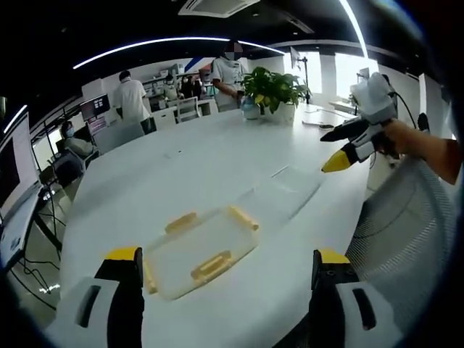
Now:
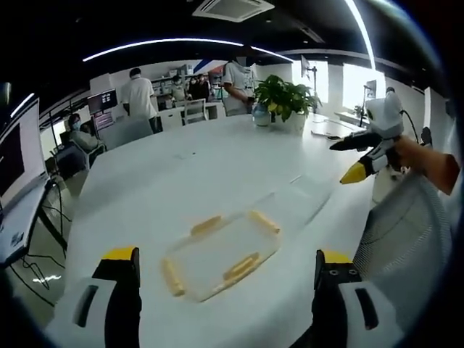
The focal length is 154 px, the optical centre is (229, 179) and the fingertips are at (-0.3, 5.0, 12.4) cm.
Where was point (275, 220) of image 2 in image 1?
[253, 216]
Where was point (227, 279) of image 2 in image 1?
[196, 278]
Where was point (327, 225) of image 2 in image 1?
[314, 219]
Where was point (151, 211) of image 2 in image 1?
[136, 211]
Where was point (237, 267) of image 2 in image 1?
[205, 265]
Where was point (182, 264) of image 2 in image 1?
[156, 262]
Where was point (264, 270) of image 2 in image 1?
[240, 268]
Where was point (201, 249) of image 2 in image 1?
[175, 247]
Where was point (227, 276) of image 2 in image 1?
[195, 275]
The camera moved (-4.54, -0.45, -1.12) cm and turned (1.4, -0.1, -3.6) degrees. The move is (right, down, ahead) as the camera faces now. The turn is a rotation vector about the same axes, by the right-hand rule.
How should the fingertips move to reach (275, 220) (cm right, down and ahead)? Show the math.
Match in image 1: (253, 216)
Lens distortion: small
Without the rotation = (253, 216) rotated by (-1.4, 0.1, 3.6) degrees = (251, 221)
Shift in x = 251 − 275 = -24 px
Pixels from centre = 251 − 229 = 22 px
Depth = (focal length × move right − pixels from centre × move ahead) ÷ shift = (154 × (-4.54) − 22 × (-1.12)) ÷ (-24) = (-699.16 − (-24.64)) ÷ (-24) = -674.52 ÷ (-24) = 28.1 cm
Right of the camera ≈ 8.9 cm
Down from the camera ≈ 8.0 cm
From the fingertips = (right, down, depth) − fingertips = (8.9, 8.0, 28.1) − (-0.3, 5.0, 12.4) = (9.2, 3.0, 15.7) cm
Would the fingertips close on that exact spot? no
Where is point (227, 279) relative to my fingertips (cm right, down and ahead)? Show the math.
Match in image 1: (196, 278)
Lens distortion: too large to triangulate
Depth ≈ 17.2 cm
Right of the camera ≈ -0.3 cm
Down from the camera ≈ 13.2 cm
From the fingertips = (right, down, depth) − fingertips = (-0.3, 13.2, 17.2) − (-0.3, 5.0, 12.4) = (0.0, 8.2, 4.8) cm
Would the fingertips close on that exact spot? no
